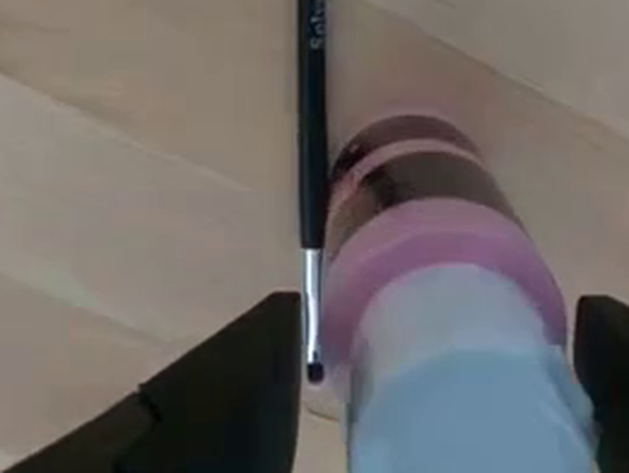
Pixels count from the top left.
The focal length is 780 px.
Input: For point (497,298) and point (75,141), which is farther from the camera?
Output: point (75,141)
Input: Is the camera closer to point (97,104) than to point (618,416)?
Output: no
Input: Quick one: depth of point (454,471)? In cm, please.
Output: approximately 8.5 centimeters
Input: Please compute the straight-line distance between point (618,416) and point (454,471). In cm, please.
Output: approximately 2.1 centimeters
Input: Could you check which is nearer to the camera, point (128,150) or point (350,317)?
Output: point (350,317)
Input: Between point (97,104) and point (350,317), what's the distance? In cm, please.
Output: approximately 9.4 centimeters
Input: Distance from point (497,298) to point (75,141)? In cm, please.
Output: approximately 11.5 centimeters
